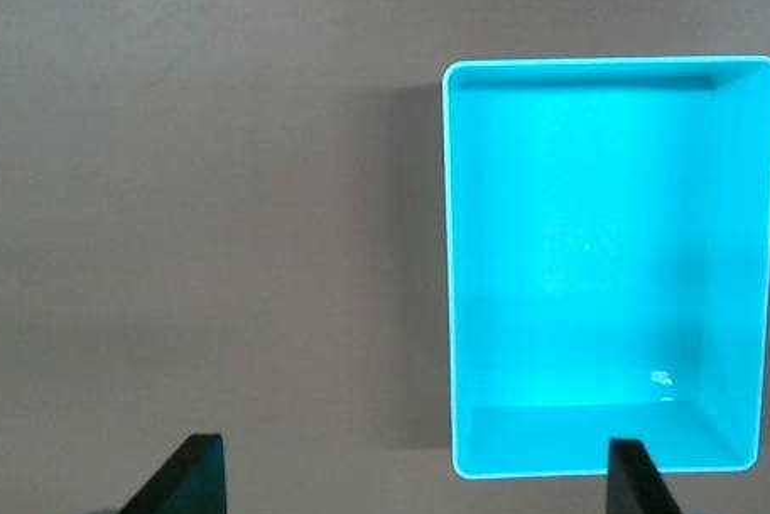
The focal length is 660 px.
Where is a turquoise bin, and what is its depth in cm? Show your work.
Pixel: (613, 181)
Edge pixels: (450, 270), (769, 263)
Span in the image = √((769 − 450)² + (270 − 263)²) = 319 px
Real span ≈ 25.2 cm
Distance = focal length × real span / span in the image = 660 × 25.2 / 319 = 52.1 cm
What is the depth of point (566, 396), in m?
0.585
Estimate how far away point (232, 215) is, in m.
0.556
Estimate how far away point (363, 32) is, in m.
0.532
